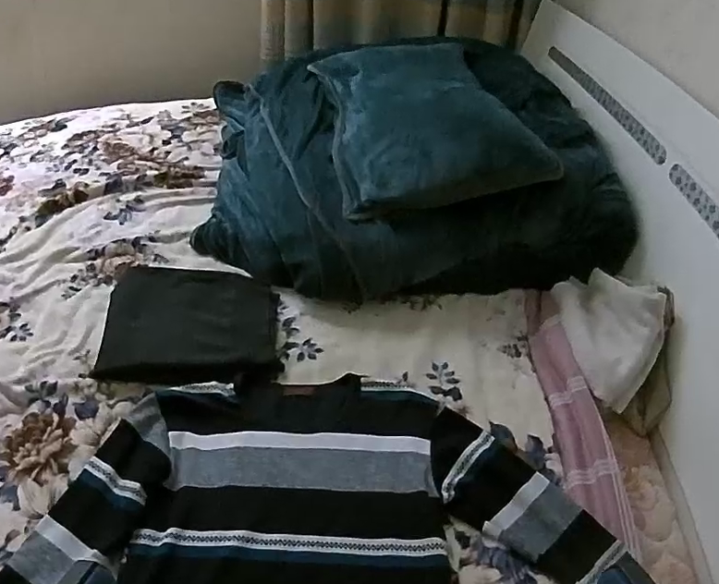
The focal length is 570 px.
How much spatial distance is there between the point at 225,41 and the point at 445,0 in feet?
2.496

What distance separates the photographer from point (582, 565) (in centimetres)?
67.9

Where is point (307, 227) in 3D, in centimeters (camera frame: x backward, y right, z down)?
(-107.3, -9.8, -12.3)

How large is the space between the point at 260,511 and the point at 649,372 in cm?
71.8

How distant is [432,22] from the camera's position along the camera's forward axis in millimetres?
1753

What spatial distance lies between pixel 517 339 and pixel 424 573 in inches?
20.33

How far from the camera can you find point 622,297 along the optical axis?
0.957 meters

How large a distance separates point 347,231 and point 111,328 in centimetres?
46.3

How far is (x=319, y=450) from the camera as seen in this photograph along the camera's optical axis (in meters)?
0.815

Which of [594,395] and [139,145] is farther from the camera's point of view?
[139,145]

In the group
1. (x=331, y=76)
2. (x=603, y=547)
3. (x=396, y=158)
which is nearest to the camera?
(x=603, y=547)

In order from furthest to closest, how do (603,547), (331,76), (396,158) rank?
1. (331,76)
2. (396,158)
3. (603,547)

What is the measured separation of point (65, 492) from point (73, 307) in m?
0.431

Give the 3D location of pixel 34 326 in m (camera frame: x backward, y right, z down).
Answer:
(-0.983, -0.634, 0.042)

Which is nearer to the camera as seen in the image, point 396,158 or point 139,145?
point 396,158

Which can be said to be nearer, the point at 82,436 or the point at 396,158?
the point at 82,436

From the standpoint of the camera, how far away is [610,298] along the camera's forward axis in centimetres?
98.1

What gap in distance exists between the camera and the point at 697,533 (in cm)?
74.3

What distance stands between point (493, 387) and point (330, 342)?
29.8 centimetres

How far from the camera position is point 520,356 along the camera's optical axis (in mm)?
1019

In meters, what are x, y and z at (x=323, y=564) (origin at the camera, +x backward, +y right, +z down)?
(-0.676, -0.047, 0.351)

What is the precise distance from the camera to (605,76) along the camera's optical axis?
1246mm

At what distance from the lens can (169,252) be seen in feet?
3.775
